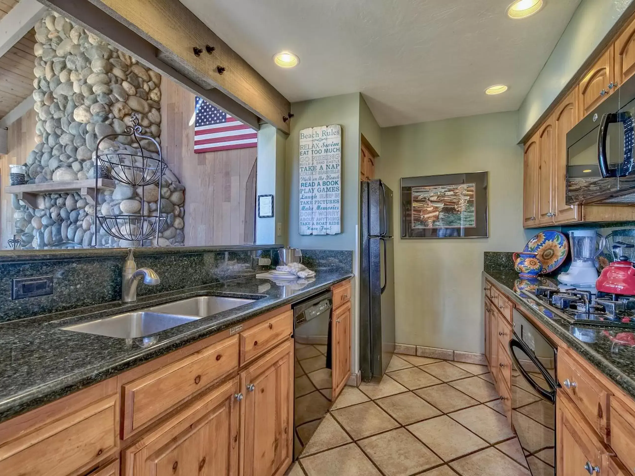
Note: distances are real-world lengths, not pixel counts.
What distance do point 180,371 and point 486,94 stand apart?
289cm

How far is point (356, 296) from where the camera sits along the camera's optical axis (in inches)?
98.5

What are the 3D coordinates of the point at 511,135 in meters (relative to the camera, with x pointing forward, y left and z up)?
(2.87, -1.84, 0.98)

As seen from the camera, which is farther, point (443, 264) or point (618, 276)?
point (443, 264)

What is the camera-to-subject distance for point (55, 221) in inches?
149

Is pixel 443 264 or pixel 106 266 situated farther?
pixel 443 264

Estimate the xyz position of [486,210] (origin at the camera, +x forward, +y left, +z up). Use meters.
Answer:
(2.93, -1.64, 0.27)

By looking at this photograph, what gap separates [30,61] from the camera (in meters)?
4.13

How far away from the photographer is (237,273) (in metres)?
2.14

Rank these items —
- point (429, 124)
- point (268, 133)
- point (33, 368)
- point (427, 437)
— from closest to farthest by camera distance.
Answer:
point (33, 368) → point (427, 437) → point (268, 133) → point (429, 124)

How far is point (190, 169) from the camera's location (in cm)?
349

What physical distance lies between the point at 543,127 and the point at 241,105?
2266 millimetres

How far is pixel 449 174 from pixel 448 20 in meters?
1.61

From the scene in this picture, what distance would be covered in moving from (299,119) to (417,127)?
4.27ft

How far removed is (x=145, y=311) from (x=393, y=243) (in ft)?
7.86

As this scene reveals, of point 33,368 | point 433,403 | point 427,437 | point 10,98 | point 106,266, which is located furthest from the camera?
point 10,98

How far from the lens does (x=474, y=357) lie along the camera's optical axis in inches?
116

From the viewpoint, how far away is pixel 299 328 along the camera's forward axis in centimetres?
162

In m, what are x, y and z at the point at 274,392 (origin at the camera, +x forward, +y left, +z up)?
(1.38, 0.19, -0.70)

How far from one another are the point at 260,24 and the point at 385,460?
8.21ft

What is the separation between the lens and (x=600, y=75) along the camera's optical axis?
146 cm

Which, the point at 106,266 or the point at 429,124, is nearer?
the point at 106,266

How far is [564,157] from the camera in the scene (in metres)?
1.87
